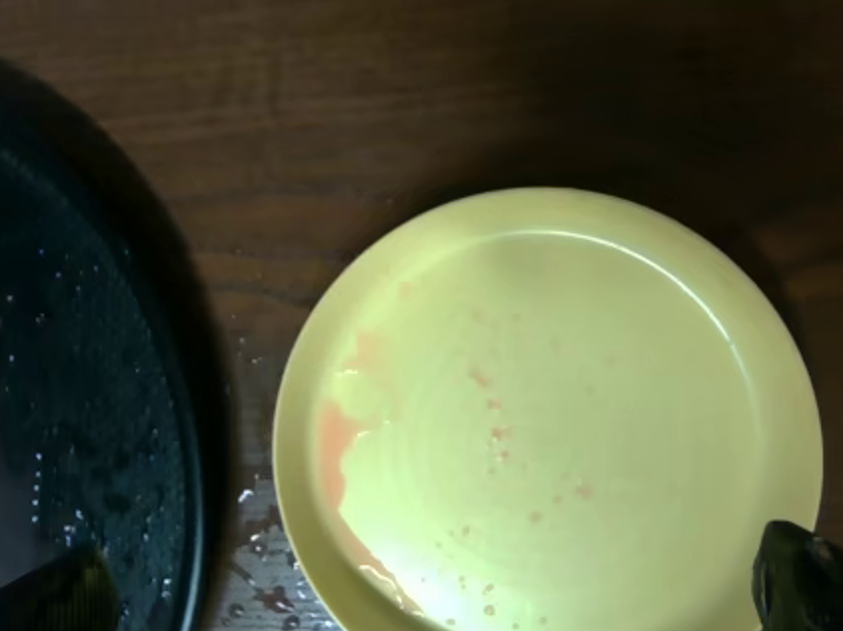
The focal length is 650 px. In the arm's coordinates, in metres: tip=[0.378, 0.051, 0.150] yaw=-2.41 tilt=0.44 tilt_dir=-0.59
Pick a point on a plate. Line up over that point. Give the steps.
Plate: at (548, 430)
Spot straight below the gripper: (463, 443)
Offset right in the picture ~ 0.032 m
Offset up in the picture ~ 0.005 m
Picture right, in the arm's axes = (cos(yaw), sin(yaw)) = (cos(-2.41), sin(-2.41)) = (-0.744, -0.668)
Picture up, in the arm's axes = (-sin(yaw), cos(yaw)) = (0.668, -0.744)
Move = offset right * picture right + offset up * picture up = 0.032 * (-0.744, -0.668) + 0.005 * (0.668, -0.744) = (-0.020, -0.025) m
Goal = tip + move = (0.378, 0.051) + (-0.020, -0.025) = (0.358, 0.026) m
Distance to move = sqrt((-0.020)**2 + (-0.025)**2) = 0.032 m
Lined up already (within 0.02 m)? 0.032 >= 0.02, so no
